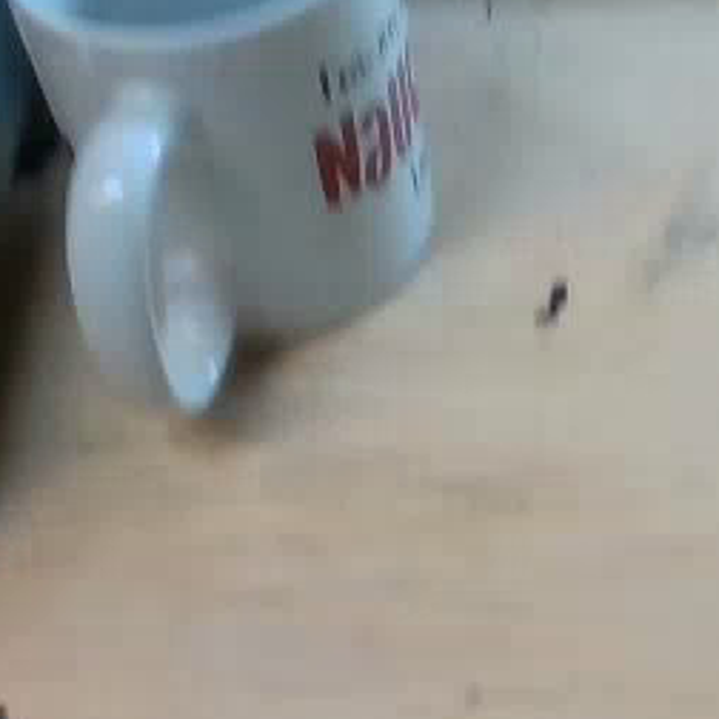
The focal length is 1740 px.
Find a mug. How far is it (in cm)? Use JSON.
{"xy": [243, 84], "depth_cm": 34.3}
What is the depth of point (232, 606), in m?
0.362
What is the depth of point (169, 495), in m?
0.383
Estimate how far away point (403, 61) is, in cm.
37.8
